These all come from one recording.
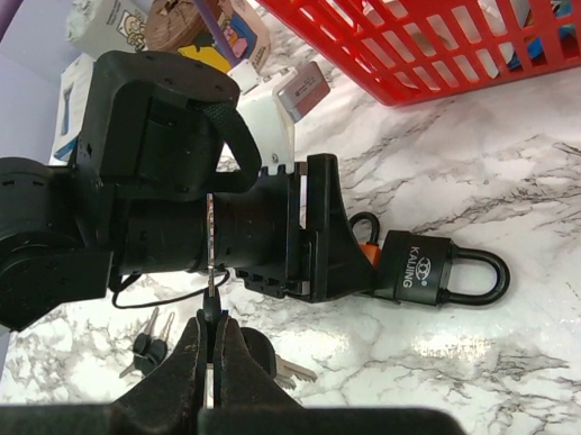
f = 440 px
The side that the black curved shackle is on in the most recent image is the right.
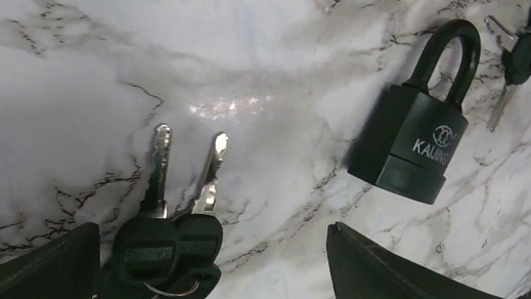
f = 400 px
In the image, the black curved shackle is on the right.
